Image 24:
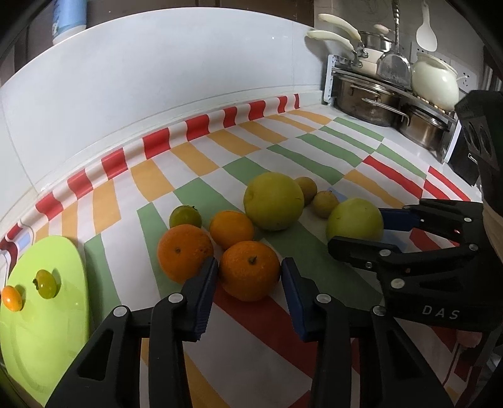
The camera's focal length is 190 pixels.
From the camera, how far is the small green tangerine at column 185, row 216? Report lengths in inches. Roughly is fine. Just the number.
6
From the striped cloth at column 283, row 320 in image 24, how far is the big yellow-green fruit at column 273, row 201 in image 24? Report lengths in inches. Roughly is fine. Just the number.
3
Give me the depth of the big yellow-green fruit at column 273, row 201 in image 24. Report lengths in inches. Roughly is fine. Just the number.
6
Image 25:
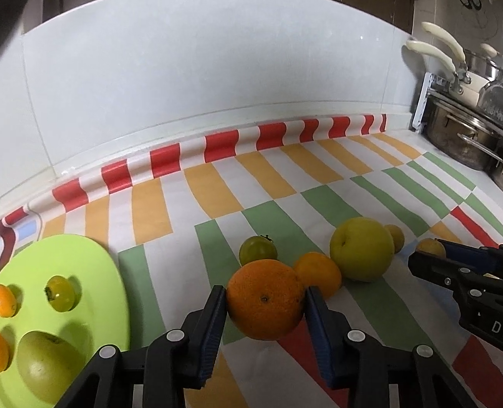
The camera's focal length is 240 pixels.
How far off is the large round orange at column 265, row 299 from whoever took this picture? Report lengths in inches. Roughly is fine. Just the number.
4
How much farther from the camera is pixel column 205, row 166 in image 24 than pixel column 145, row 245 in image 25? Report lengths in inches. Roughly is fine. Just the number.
2
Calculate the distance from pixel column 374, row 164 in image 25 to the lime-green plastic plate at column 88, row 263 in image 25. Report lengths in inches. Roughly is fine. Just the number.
15
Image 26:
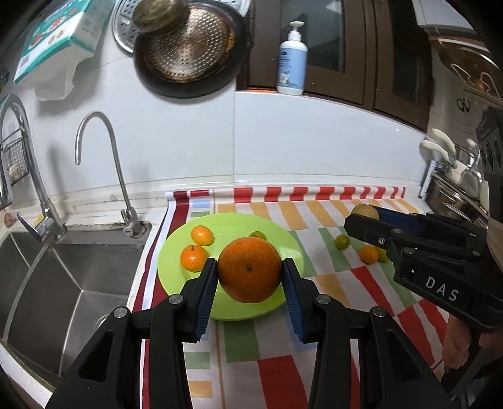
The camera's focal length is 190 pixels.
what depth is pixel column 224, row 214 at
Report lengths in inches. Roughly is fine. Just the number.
15
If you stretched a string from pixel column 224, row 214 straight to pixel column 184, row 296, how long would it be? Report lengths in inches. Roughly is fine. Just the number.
12
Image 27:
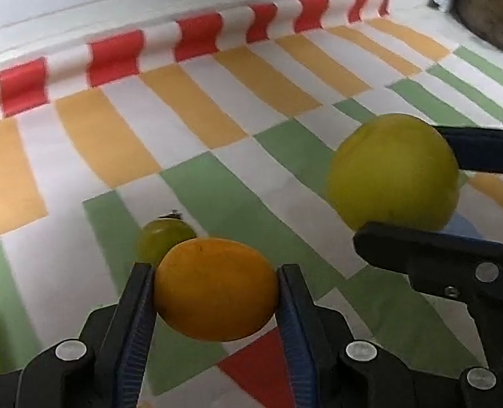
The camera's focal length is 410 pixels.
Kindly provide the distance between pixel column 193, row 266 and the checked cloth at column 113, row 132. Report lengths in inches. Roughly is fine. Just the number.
7
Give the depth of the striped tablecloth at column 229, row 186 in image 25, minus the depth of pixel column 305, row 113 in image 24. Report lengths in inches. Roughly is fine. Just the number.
-5
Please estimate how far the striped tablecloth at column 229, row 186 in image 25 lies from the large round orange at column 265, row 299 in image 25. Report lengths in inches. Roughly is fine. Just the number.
7
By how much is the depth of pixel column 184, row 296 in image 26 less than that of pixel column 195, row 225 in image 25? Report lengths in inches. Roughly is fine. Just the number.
5
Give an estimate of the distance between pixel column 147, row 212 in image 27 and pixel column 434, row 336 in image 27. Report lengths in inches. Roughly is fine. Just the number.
6
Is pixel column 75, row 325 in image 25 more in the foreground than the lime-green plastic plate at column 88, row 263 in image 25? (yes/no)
yes
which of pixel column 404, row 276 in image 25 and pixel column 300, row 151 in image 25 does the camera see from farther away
pixel column 300, row 151 in image 25
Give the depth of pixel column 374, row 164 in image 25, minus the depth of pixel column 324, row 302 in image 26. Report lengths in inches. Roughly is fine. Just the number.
10
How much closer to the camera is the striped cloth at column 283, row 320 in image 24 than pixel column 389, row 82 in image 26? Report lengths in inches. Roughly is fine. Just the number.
10
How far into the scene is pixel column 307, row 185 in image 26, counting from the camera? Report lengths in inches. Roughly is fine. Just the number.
18
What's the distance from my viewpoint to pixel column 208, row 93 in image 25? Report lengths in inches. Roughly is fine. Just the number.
11
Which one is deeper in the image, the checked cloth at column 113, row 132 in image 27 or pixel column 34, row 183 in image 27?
checked cloth at column 113, row 132 in image 27
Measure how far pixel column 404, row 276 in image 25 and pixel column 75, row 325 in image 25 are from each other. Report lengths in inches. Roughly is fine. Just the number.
11
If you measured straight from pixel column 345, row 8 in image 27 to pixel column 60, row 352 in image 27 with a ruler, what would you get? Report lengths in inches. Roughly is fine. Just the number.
17
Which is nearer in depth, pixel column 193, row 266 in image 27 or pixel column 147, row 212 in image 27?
pixel column 193, row 266 in image 27
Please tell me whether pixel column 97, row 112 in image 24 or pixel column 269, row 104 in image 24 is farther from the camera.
pixel column 269, row 104 in image 24
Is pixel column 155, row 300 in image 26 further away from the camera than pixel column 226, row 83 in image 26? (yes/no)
no
